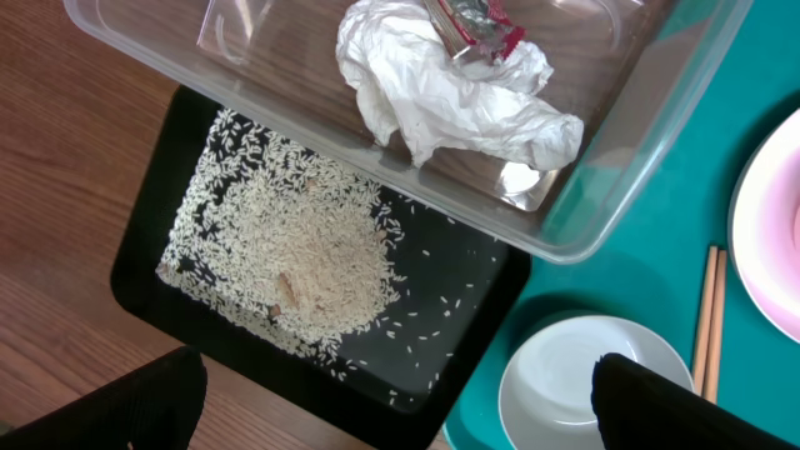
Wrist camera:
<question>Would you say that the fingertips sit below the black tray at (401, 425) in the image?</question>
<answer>no</answer>
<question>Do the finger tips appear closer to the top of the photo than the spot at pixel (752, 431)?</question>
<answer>yes</answer>
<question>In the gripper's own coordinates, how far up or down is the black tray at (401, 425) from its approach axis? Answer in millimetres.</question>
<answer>214 millimetres down</answer>
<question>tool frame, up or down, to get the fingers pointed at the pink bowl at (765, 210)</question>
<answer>down</answer>
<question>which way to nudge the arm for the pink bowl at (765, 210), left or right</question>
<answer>right</answer>
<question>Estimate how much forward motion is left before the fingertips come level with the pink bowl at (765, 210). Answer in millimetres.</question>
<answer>169 millimetres</answer>
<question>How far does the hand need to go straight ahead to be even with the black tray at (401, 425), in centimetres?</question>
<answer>15.0 centimetres</answer>
